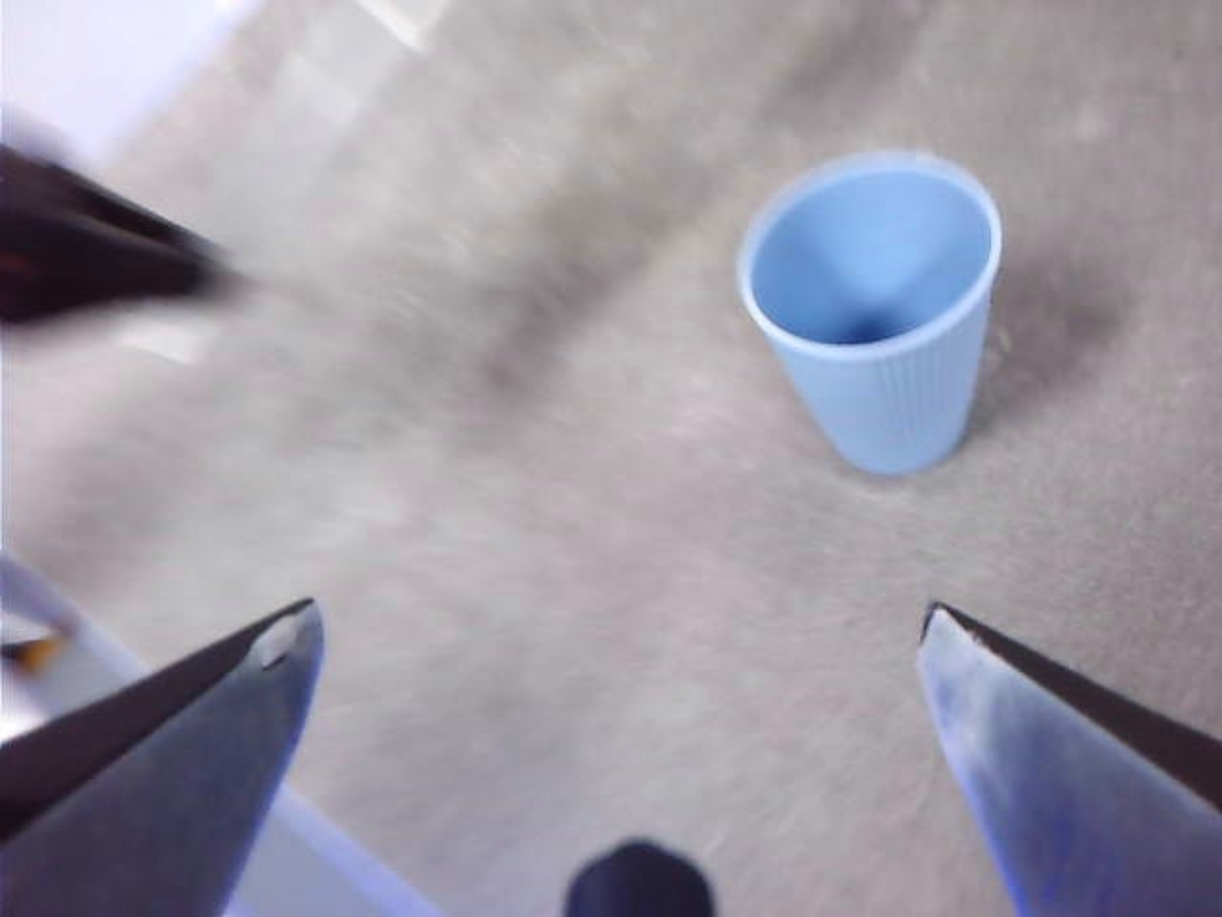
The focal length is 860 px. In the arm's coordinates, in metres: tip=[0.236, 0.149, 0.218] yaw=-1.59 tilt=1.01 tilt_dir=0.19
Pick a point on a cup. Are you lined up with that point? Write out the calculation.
Cup: pixel (877, 316)
Going straight down, the gripper lands at: (806, 861)
Error right in the image ≈ 0.056 m
Error up in the image ≈ 0.191 m
Image right, in the arm's axes = (cos(yaw), sin(yaw)) = (cos(-1.59), sin(-1.59)) = (-0.019, -1.000)
Image up, in the arm's axes = (-sin(yaw), cos(yaw)) = (1.000, -0.019)
Move = error right * image right + error up * image up = 0.056 * (-0.019, -1.000) + 0.191 * (1.000, -0.019) = (0.190, -0.060) m
New position = tip + move = (0.236, 0.149) + (0.190, -0.060) = (0.426, 0.089) m
Length of the move = sqrt(0.190^2 + (-0.060)^2) = 0.199 m
Lined up (within 0.02 m)? 0.199 >= 0.02, so no
